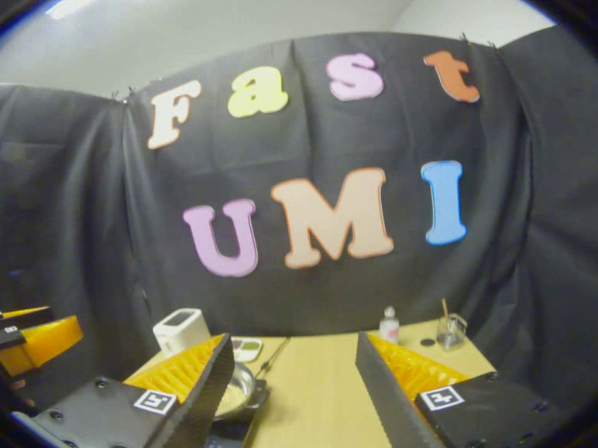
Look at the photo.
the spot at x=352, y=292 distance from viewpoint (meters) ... 0.833
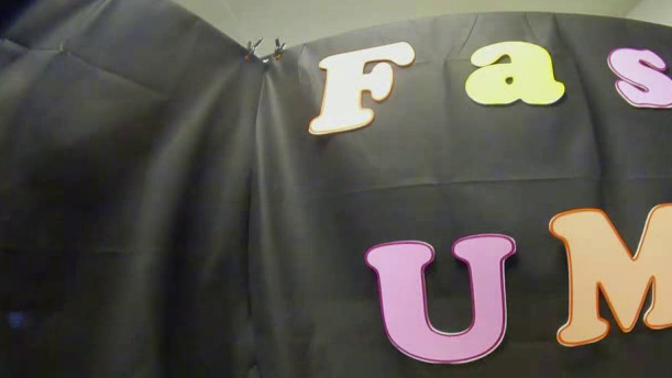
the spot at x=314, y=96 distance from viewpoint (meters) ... 0.927
